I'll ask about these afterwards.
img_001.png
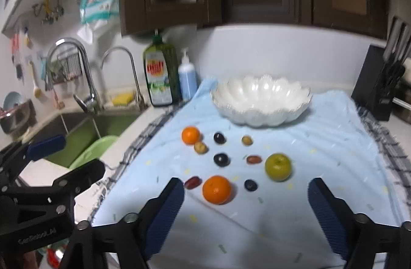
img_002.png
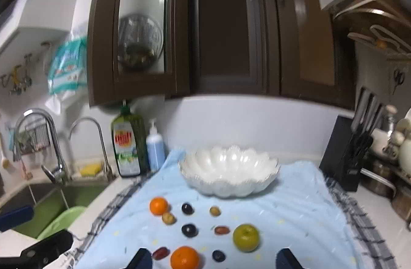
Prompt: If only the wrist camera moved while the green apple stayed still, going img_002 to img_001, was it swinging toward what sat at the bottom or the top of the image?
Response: The bottom.

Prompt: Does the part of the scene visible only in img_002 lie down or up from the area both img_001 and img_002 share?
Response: Up.

